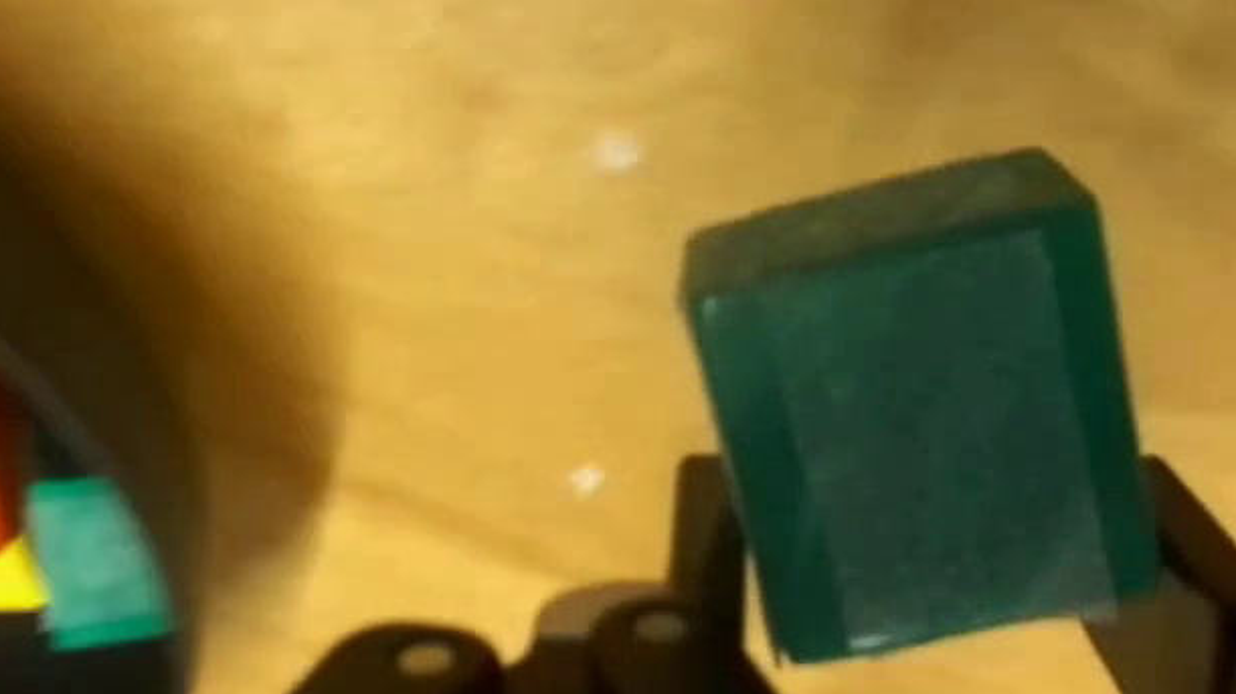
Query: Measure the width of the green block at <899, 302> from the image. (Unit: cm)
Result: 4 cm
